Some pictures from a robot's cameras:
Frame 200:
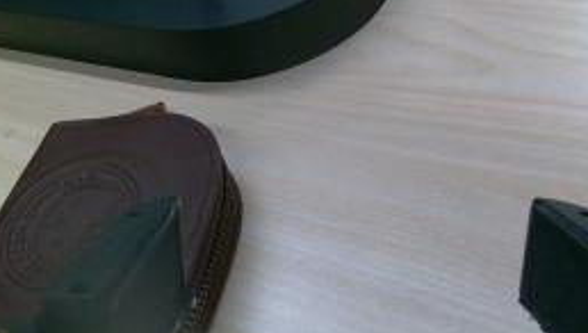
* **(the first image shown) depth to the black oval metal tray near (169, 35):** 21.3 cm
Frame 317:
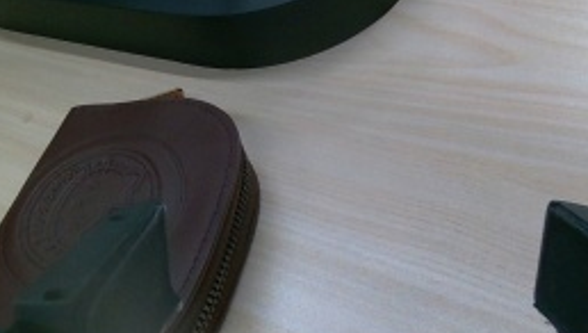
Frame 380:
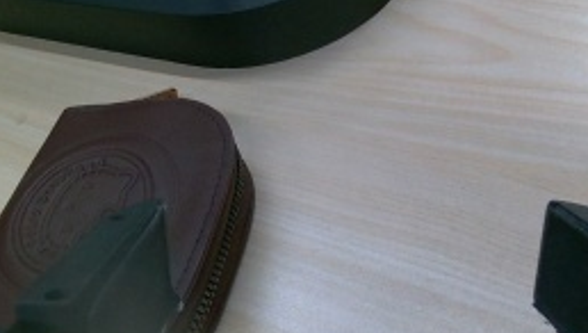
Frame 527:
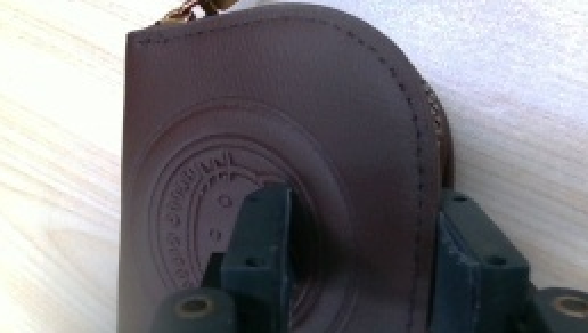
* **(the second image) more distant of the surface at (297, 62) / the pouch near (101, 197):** the surface at (297, 62)
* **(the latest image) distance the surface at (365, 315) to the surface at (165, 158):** 6.2 cm
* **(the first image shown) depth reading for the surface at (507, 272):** 14.7 cm
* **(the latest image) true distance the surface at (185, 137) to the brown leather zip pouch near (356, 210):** 4.5 cm
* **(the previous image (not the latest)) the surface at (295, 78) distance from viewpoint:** 21.4 cm
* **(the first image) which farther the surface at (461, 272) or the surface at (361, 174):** the surface at (361, 174)
